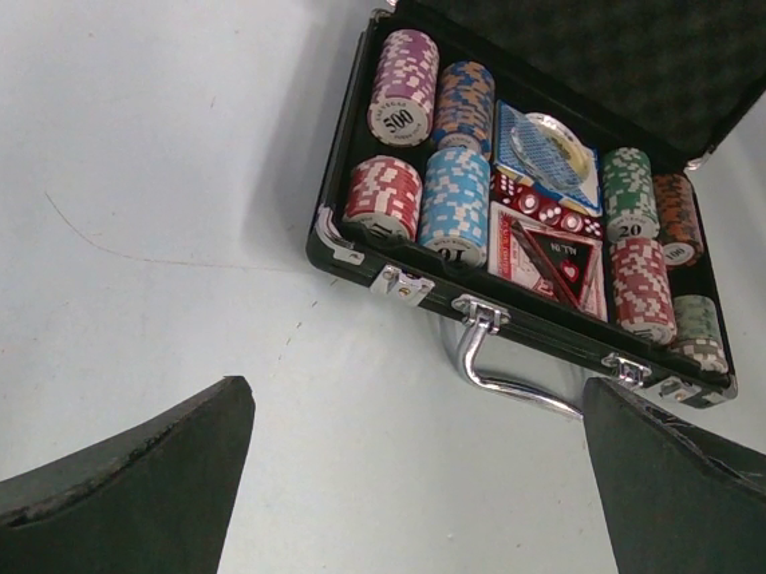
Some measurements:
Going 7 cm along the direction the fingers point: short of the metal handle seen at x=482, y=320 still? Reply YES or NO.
YES.
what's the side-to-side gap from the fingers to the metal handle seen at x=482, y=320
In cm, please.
Right: 3.6 cm.
